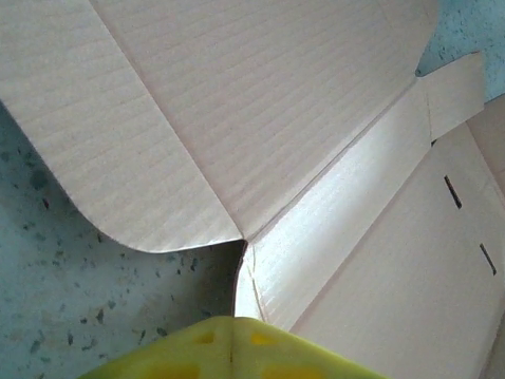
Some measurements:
fingertip proximity the thin dark slit near column 483, row 248 or the cardboard near column 212, row 90	The cardboard
